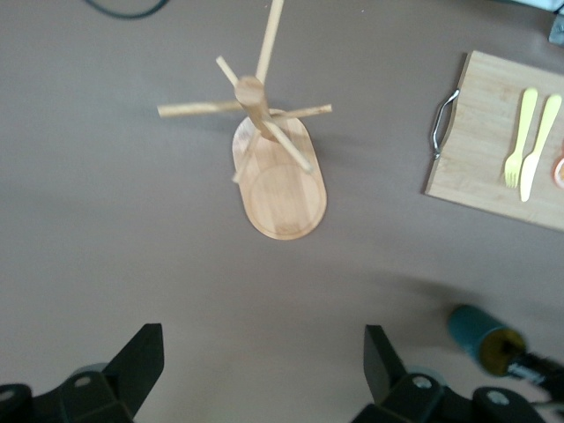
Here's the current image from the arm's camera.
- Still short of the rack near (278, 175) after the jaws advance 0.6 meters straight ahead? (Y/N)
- N
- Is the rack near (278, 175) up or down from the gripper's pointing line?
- up
